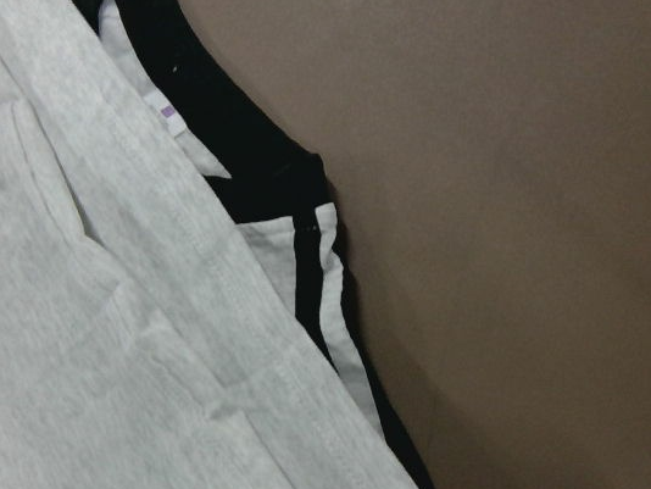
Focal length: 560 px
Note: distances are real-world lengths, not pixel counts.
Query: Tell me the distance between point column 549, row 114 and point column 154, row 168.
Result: About 16.9 centimeters
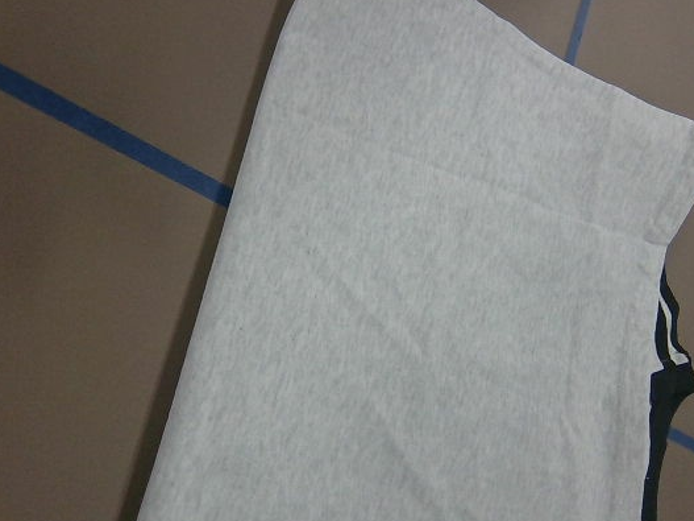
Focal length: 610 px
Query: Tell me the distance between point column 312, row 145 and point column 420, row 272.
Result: About 9.6 centimeters
